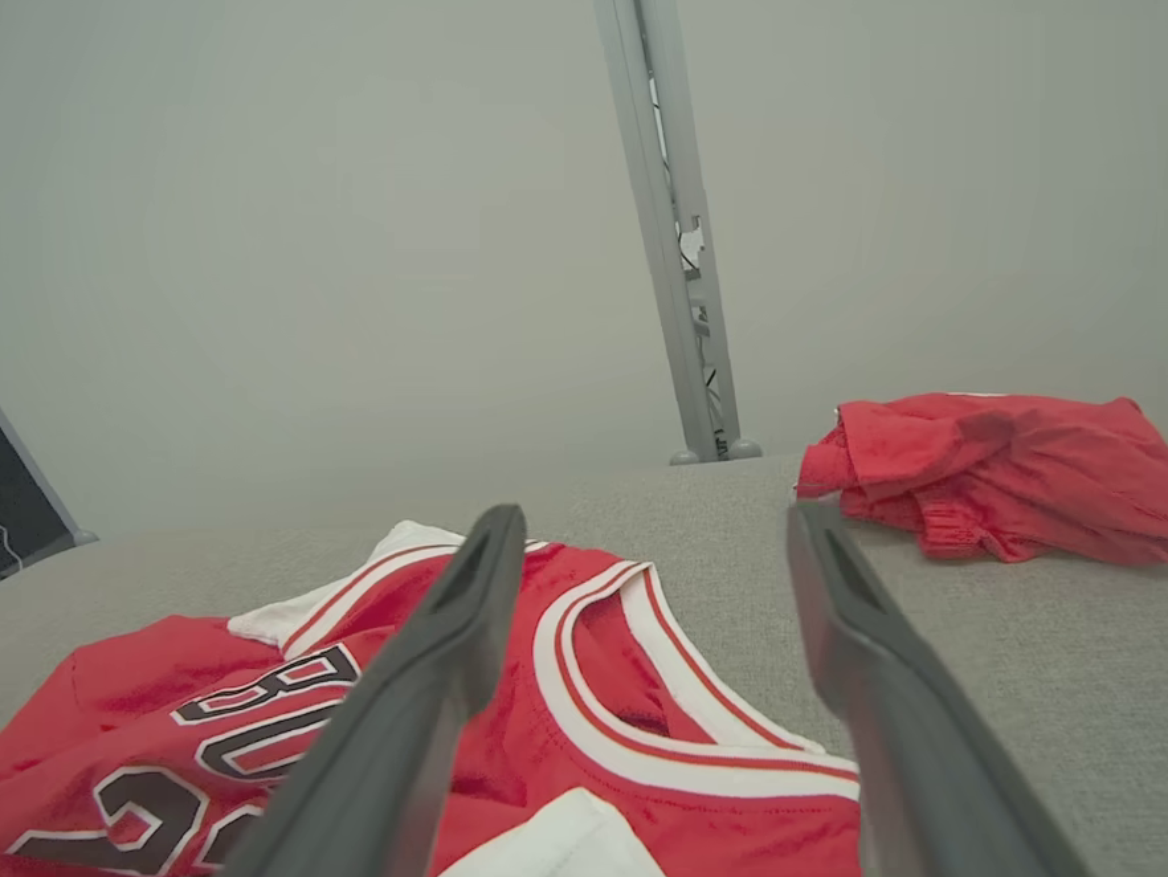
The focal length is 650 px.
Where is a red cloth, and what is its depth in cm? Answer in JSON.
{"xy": [1016, 476], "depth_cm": 29.5}
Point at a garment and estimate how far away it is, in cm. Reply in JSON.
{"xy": [168, 725], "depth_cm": 22.4}
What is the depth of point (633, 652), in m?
0.287
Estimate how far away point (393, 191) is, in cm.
69.7
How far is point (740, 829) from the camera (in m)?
0.199
